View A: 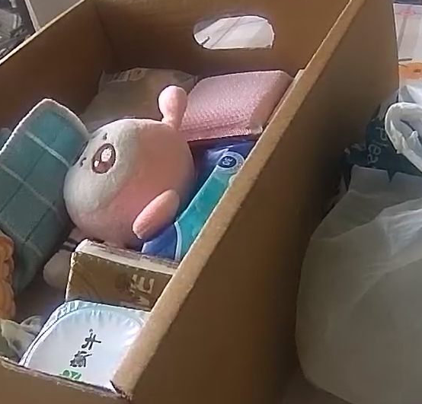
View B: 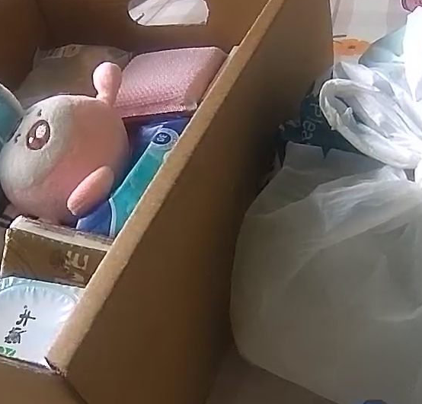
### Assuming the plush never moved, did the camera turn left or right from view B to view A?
Left

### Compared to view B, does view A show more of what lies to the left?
Yes

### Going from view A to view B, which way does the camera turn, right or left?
Right

